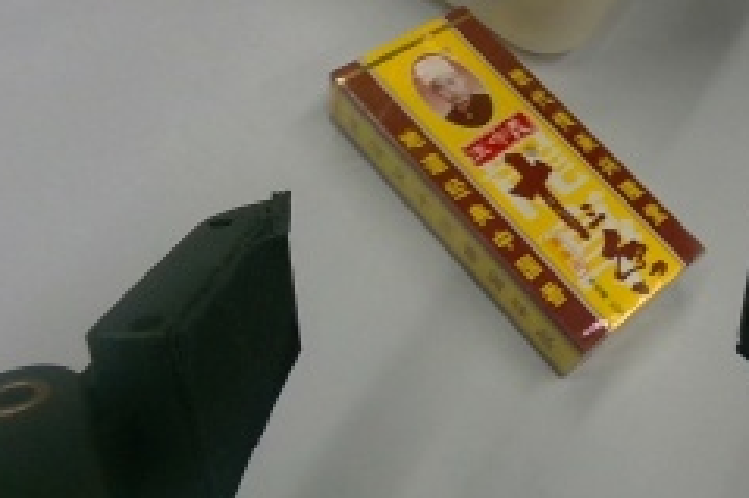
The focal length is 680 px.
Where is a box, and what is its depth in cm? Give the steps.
Position in the image: (556, 227)
Edge pixels: (391, 42), (631, 311)
Span in the image = √((631 − 391)² + (311 − 42)²) = 361 px
Actual span ≈ 11.8 cm
Distance = focal length × actual span ÷ span in the image = 680 × 11.8 ÷ 361 = 22.2 cm
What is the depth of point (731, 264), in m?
0.248
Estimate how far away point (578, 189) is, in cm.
21.7
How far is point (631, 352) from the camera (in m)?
0.223
